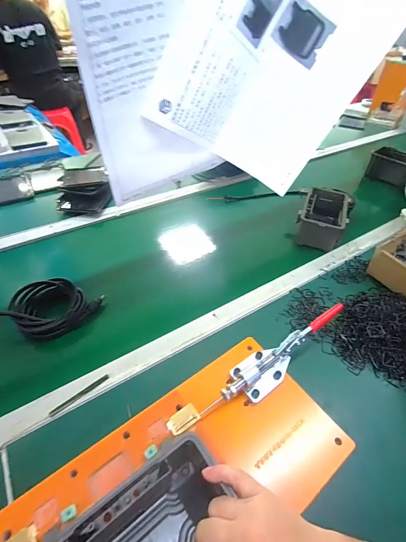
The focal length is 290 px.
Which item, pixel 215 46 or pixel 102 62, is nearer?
pixel 102 62

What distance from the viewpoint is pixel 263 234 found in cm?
86.2

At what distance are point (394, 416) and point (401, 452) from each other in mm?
46

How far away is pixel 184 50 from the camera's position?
0.250 m

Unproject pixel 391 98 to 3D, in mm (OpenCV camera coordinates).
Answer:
(860, -787, 1290)

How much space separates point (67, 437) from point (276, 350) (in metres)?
0.299

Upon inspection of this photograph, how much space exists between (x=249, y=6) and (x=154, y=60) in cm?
10.1

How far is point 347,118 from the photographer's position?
1.355 m

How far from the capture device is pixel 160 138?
0.961 ft

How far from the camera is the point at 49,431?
39.1 centimetres

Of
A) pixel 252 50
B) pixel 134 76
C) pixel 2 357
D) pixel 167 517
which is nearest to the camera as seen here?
pixel 134 76

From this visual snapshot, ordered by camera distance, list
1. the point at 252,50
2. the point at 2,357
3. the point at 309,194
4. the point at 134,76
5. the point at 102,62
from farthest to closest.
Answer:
the point at 309,194 → the point at 2,357 → the point at 252,50 → the point at 134,76 → the point at 102,62

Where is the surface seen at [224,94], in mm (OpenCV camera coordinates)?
(22, -182, 295)

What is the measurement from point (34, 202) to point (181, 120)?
0.677m

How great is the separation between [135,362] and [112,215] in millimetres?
443

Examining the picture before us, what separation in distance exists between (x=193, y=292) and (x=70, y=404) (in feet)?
1.732

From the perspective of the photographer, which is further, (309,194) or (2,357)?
(309,194)

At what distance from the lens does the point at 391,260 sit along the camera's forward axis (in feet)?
1.873

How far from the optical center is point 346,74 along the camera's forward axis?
0.967 feet

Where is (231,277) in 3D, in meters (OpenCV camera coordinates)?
(0.092, 0.020, 0.918)

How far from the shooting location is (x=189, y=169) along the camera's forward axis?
343 mm

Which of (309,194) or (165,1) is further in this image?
(309,194)

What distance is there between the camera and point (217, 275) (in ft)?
3.005
